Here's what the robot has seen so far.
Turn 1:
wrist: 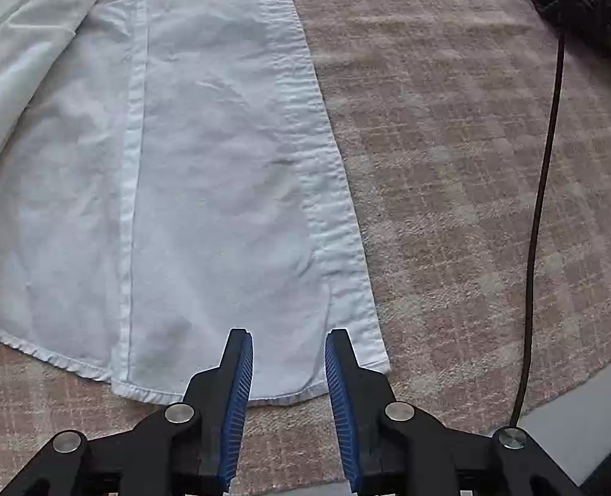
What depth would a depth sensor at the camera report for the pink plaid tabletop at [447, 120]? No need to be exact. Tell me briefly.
Roughly 20 cm.

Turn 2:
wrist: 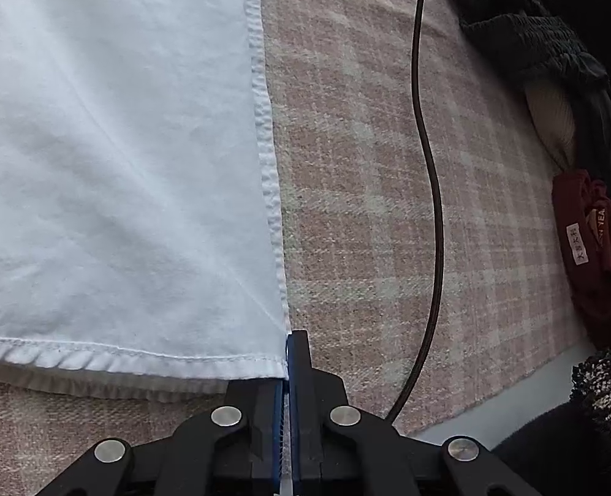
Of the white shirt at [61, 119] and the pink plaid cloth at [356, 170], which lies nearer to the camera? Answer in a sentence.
I'd say the white shirt.

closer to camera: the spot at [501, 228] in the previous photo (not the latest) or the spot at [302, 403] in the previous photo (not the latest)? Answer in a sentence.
The spot at [302, 403] in the previous photo (not the latest) is nearer the lens.

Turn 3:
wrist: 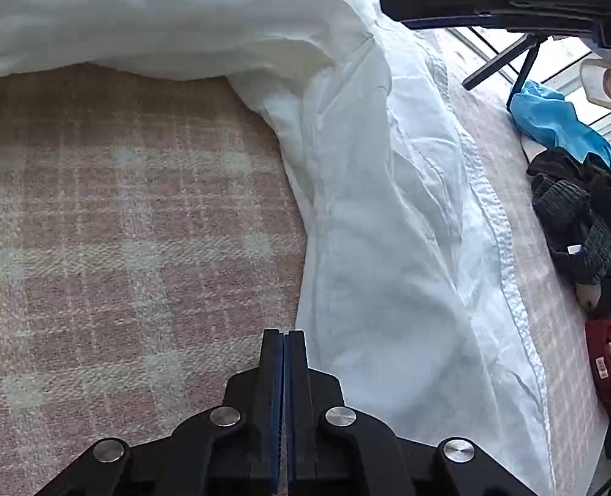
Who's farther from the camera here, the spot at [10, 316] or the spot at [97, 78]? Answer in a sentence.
The spot at [97, 78] is further.

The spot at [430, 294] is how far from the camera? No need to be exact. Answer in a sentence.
It's 14 cm away.

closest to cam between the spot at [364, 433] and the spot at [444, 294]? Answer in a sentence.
The nearer one is the spot at [364, 433].

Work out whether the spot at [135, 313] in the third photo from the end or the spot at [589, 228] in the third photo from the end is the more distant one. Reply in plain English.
the spot at [589, 228] in the third photo from the end

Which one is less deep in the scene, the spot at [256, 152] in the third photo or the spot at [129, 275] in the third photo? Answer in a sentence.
The spot at [129, 275] in the third photo is closer to the camera.

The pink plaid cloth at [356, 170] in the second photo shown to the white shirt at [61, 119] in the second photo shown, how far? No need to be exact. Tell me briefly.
Estimated: 12 cm.

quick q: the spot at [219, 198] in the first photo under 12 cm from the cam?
no

